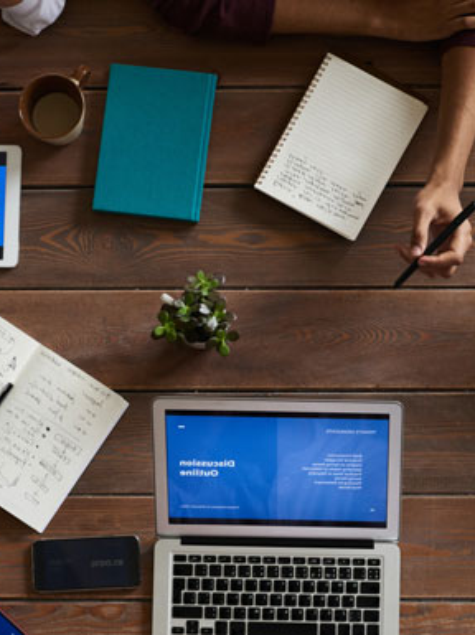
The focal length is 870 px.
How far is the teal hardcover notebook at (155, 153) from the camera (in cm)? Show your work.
Edge pixels: (163, 68), (145, 217)
Physical size parallel to the image plane ≈ 27.6 cm
Apparent size = √((163 - 145)² + (217 - 68)²) = 150 px
Distance from the camera = focal length × physical size / apparent size = 870 × 27.6 / 150 = 160.1 cm
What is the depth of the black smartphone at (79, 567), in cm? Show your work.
Edge pixels: (30, 567), (141, 561)
Physical size parallel to the image plane ≈ 19.5 cm
Apparent size = √((141 - 30)² + (567 - 561)²) = 111 px
Distance from the camera = focal length × physical size / apparent size = 870 × 19.5 / 111 = 152.8 cm
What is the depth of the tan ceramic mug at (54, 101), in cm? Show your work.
Edge pixels: (54, 73), (54, 145)
Physical size parallel to the image plane ≈ 13.4 cm
Apparent size = 145 - 73 = 72 px
Distance from the camera = focal length × physical size / apparent size = 870 × 13.4 / 72 = 161.9 cm
